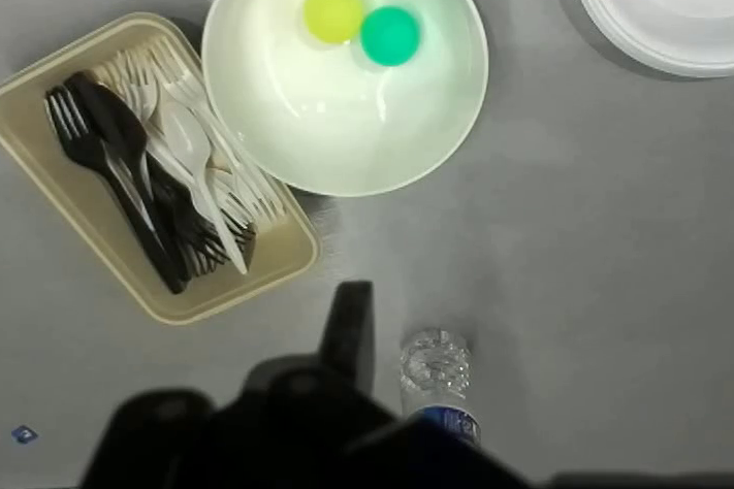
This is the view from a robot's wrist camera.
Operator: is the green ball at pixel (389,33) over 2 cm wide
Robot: yes
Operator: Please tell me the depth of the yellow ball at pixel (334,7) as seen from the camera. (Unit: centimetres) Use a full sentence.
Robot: The yellow ball at pixel (334,7) lies at roughly 48.9 cm from the camera.
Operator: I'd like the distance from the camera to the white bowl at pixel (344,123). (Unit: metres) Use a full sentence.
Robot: Along the camera's viewing axis, the white bowl at pixel (344,123) is 0.543 m out.
